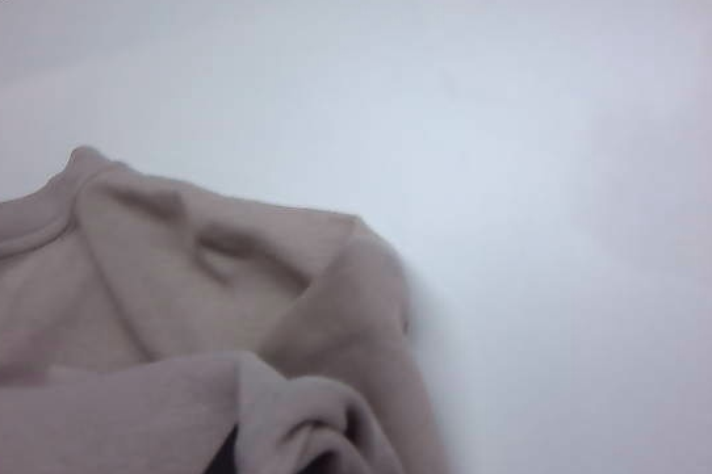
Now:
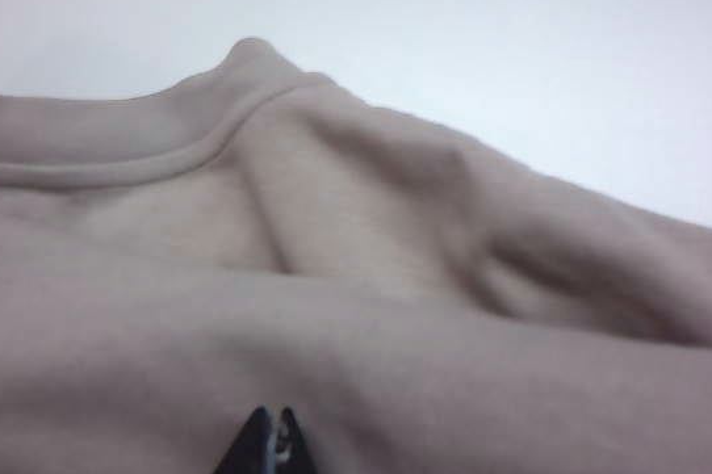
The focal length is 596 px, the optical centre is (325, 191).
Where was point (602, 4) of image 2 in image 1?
[261, 102]
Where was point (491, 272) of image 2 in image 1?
[206, 263]
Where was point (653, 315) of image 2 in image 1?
[276, 267]
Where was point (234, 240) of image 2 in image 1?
[81, 278]
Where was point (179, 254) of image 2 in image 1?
[52, 293]
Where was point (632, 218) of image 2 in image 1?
[265, 219]
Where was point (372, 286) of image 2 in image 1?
[146, 285]
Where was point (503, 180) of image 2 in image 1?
[204, 212]
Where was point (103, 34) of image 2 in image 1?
[5, 167]
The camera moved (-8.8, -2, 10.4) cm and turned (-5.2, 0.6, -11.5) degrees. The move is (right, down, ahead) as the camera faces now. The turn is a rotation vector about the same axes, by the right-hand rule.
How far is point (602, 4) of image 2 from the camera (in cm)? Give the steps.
Same point in image 1: (261, 102)
Lens distortion: small
Without the rotation = (261, 102) rotated by (5.2, -0.6, 11.5) degrees = (278, 34)
Parallax in x = 278 - 602 = -324 px
Pixels from centre = 278 - 325 = -47 px
Depth = (focal length * move right - pixels from centre * move ahead) / parallax = (596 * (-8.8) - (-47) * 10.4) / (-324) = (-5244.8 - (-488.8)) / (-324) = -4756 / (-324) = 14.7 cm
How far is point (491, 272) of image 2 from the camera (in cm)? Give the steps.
Same point in image 1: (206, 263)
Lens distortion: small
Without the rotation = (206, 263) rotated by (5.2, -0.6, 11.5) degrees = (194, 183)
Parallax in x = 194 - 491 = -297 px
Pixels from centre = 194 - 325 = -131 px
Depth = (focal length * move right - pixels from centre * move ahead) / parallax = (596 * (-8.8) - (-131) * 10.4) / (-297) = (-5244.8 - (-1362.4)) / (-297) = -3882.4 / (-297) = 13.1 cm
